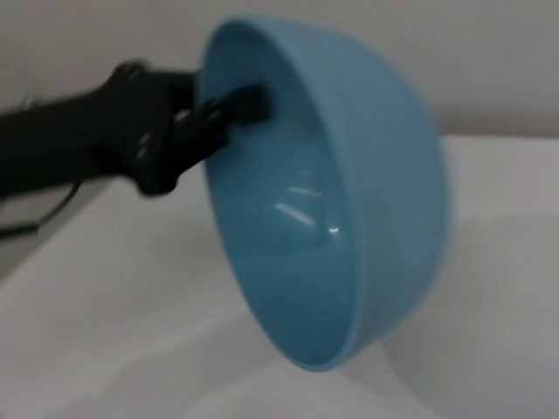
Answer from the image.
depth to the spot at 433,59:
44.1 centimeters
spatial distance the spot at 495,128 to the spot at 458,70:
6.8 centimeters
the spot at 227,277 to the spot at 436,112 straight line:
24.5 centimeters
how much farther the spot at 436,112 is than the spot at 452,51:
6.4 centimeters
